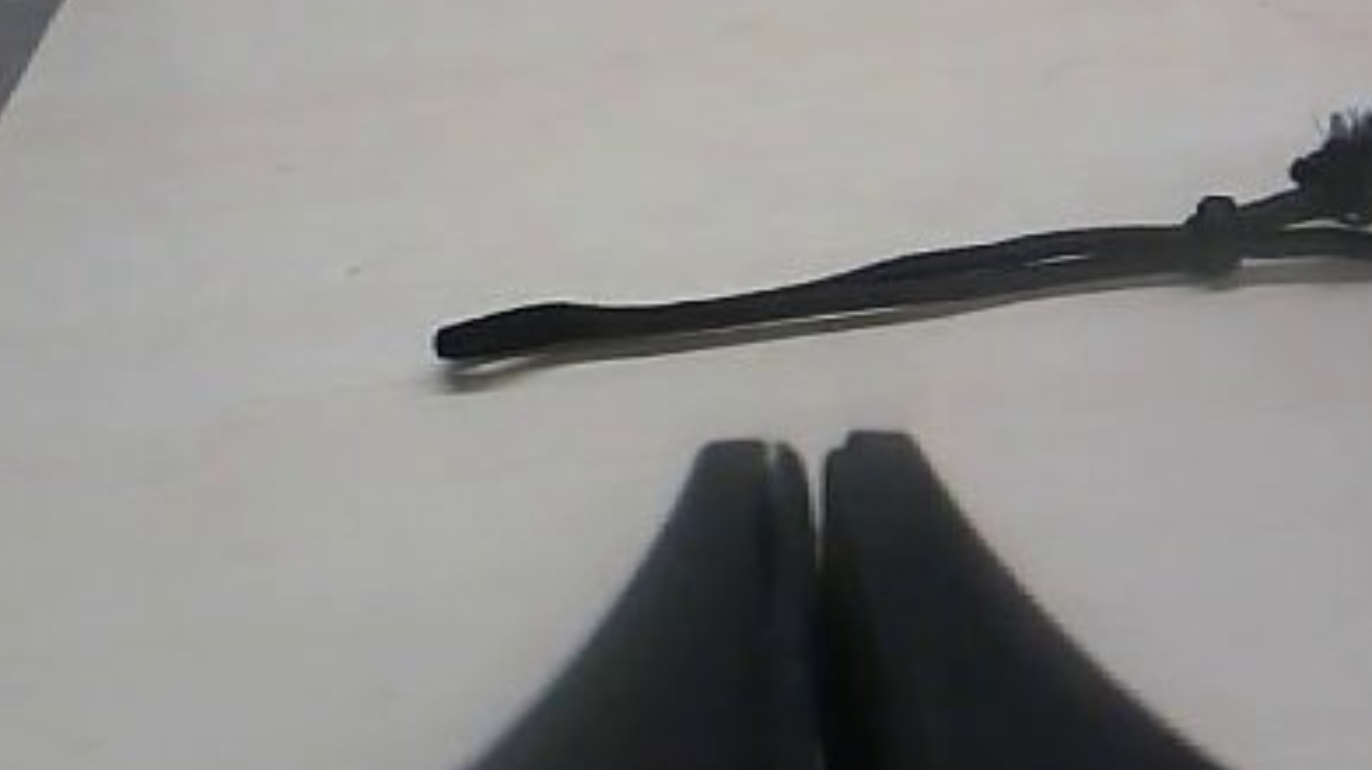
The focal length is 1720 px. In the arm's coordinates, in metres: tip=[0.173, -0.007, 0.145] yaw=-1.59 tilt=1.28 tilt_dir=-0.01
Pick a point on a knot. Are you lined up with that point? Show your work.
Knot: at (1216, 236)
Where the gripper would land, going straight down: below the picture
Error right in the picture ≈ 0.101 m
Error up in the picture ≈ 0.277 m
Picture right, in the arm's axes = (cos(yaw), sin(yaw)) = (cos(-1.59), sin(-1.59)) = (-0.019, -1.000)
Picture up, in the arm's axes = (-sin(yaw), cos(yaw)) = (1.000, -0.019)
Move = error right × picture right + error up × picture up = 0.101 × (-0.019, -1.000) + 0.277 × (1.000, -0.019) = (0.275, -0.106) m
Goal = tip + move = (0.173, -0.007) + (0.275, -0.106) = (0.448, -0.113) m
Length of the move = √(0.275² + (-0.106)²) = 0.295 m
Lined up (within 0.02 m)? 0.295 ≥ 0.02, so no
